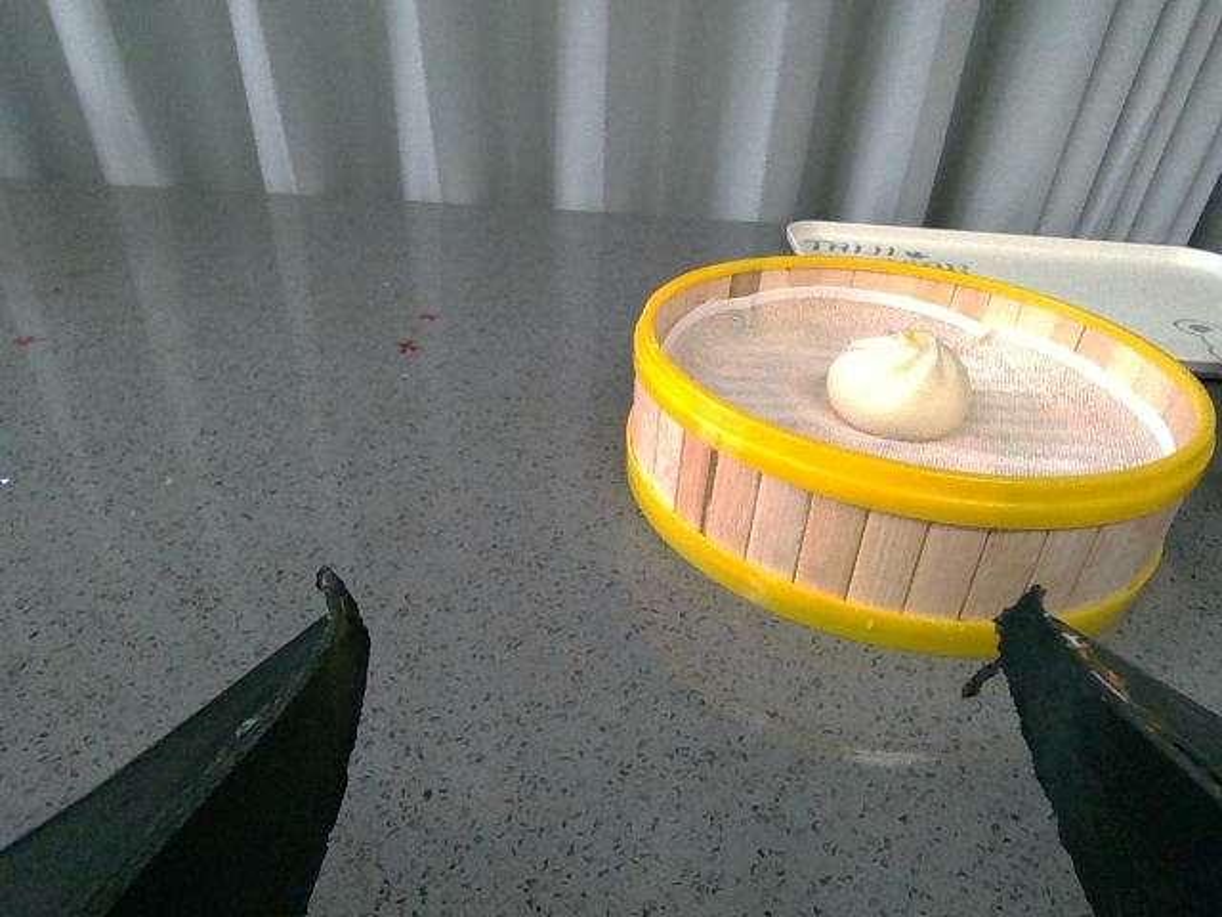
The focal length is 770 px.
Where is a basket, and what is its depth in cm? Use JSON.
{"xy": [919, 497], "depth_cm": 21.8}
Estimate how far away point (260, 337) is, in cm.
44.1
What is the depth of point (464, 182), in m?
0.727
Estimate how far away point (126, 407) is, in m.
0.364
